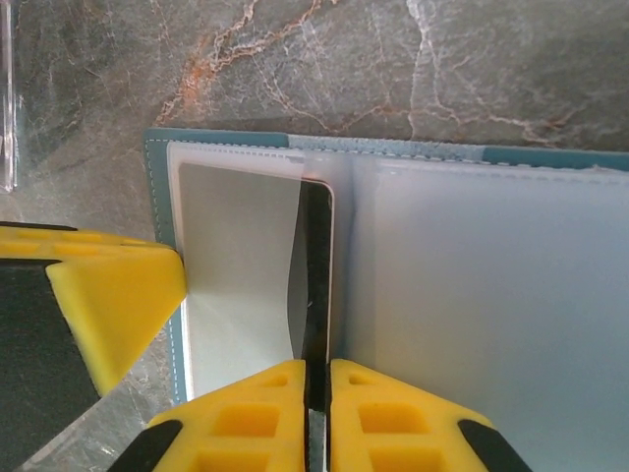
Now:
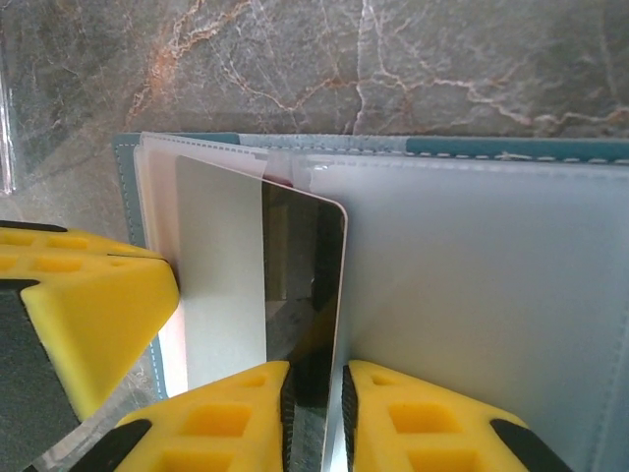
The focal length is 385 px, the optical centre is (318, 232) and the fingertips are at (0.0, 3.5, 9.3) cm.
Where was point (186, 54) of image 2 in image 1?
[226, 68]
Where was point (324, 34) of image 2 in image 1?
[378, 63]
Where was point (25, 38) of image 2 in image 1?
[43, 36]
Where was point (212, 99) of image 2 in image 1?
[251, 115]
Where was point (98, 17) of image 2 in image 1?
[131, 23]
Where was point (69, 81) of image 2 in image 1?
[90, 83]
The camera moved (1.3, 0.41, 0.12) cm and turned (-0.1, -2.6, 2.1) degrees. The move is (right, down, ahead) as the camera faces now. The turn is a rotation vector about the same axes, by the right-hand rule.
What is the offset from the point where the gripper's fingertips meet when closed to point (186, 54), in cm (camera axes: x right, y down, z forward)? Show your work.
Match in image 1: (226, 68)
Lens distortion: small
Without the rotation = (226, 68) rotated by (0.1, 2.6, -2.1) degrees = (238, 72)
Shift in x = 238 − 186 = 52 px
Pixels from centre = 238 − 318 = -80 px
Depth = (focal length × move right − pixels from centre × move ahead) ÷ shift = (385 × 1.3 − (-80) × 0.12) ÷ 52 = (500.5 − (-9.6)) ÷ 52 = 510.1 ÷ 52 = 9.8 cm
Right of the camera = (x − centre x) × depth ÷ focal length = (186 − 318) × 9.8 ÷ 385 = -3.4 cm
Down from the camera = (y − centre y) × depth ÷ focal length = (54 − 232) × 9.8 ÷ 385 = -4.5 cm
Offset = (right, down, depth) − fingertips = (-3.4, -4.5, 9.8) − (0.0, 3.5, 9.3) = (-3.4, -8.0, 0.5) cm
Between the fingers? no
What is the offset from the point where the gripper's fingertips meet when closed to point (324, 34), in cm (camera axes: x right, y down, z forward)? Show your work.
Match in image 1: (378, 63)
Lens distortion: small
Without the rotation = (378, 63) rotated by (0.1, 2.6, -2.1) degrees = (390, 58)
Shift in x = 390 − 324 = 66 px
Pixels from centre = 390 − 318 = 72 px
Depth = (focal length × move right − pixels from centre × move ahead) ÷ shift = (385 × 1.3 − 72 × 0.12) ÷ 66 = (500.5 − 8.64) ÷ 66 = 491.86 ÷ 66 = 7.5 cm
Right of the camera = (x − centre x) × depth ÷ focal length = (324 − 318) × 7.5 ÷ 385 = 0.1 cm
Down from the camera = (y − centre y) × depth ÷ focal length = (34 − 232) × 7.5 ÷ 385 = -3.9 cm
Offset = (right, down, depth) − fingertips = (0.1, -3.9, 7.5) − (0.0, 3.5, 9.3) = (0.1, -7.4, -1.8) cm
Between the fingers? no
